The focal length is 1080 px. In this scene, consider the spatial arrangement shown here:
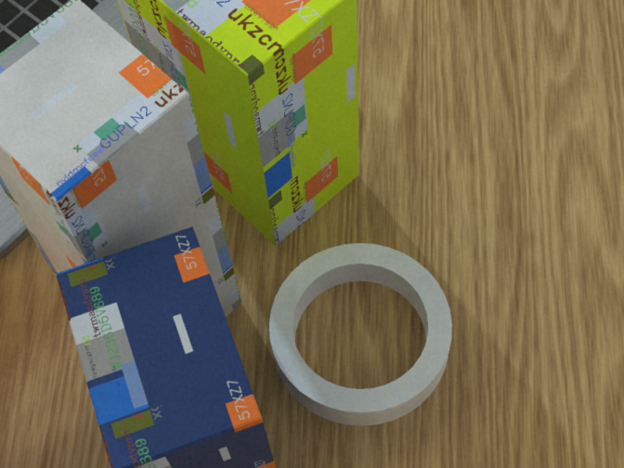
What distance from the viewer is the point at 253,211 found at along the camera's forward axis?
646 mm

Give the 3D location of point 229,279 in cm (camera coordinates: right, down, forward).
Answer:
(-4.6, 2.6, 60.8)

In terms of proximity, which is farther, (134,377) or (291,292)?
(291,292)

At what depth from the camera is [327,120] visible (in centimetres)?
59.5

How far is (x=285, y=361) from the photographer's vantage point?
1.968 feet

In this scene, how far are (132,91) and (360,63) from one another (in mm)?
294

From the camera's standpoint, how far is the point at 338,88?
1.900 feet

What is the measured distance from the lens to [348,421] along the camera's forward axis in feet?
1.969

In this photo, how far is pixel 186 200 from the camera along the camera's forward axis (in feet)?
1.670

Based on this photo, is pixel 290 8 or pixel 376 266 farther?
pixel 376 266

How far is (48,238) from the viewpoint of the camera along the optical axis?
525 millimetres

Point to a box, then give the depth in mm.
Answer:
(94, 145), 440 mm

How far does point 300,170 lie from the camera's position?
0.612m

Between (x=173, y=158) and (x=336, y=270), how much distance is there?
18.0cm

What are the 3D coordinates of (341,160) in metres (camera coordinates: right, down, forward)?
(0.017, -0.044, 0.645)

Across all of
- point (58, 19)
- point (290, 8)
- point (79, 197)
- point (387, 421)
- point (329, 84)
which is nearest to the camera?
point (79, 197)

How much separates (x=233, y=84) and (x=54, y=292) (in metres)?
0.205

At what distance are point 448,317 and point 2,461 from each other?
0.866 feet
